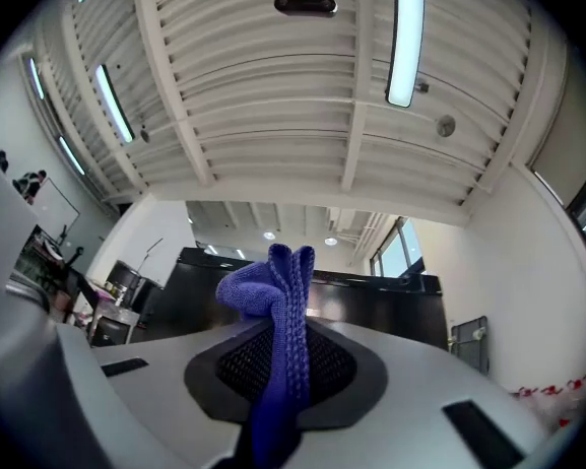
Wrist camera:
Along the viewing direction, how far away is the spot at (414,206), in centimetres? 169.0 centimetres
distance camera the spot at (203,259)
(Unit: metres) 0.214 metres
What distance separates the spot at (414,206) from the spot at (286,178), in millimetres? 1737 millimetres
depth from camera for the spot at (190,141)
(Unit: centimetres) 152.2 centimetres
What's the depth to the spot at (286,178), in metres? 2.000 metres
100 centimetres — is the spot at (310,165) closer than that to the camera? no
